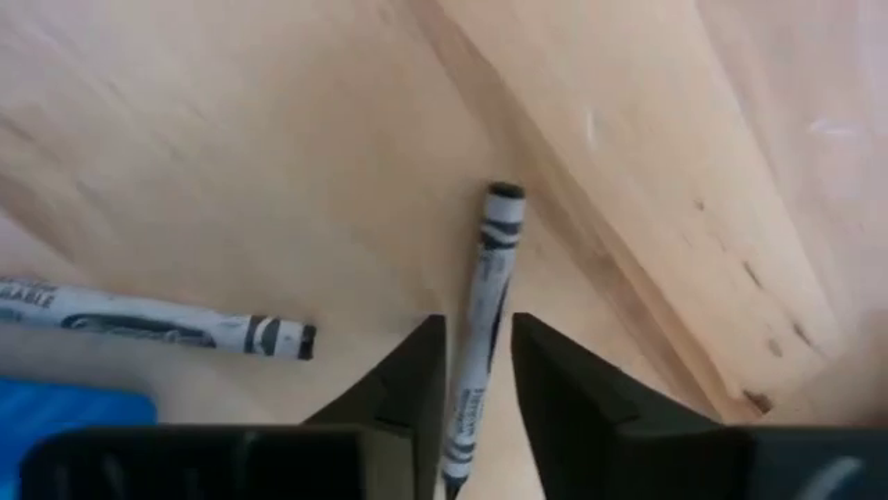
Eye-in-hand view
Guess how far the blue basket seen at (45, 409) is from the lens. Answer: 0.090 m
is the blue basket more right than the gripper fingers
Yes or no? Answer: no
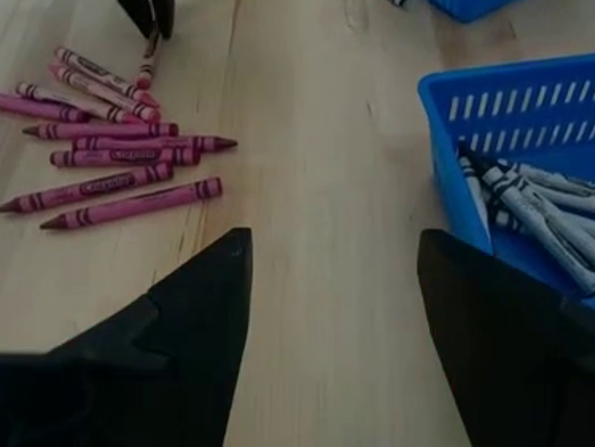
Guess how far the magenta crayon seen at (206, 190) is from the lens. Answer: 0.263 m
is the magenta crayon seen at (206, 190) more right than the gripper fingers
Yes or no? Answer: no
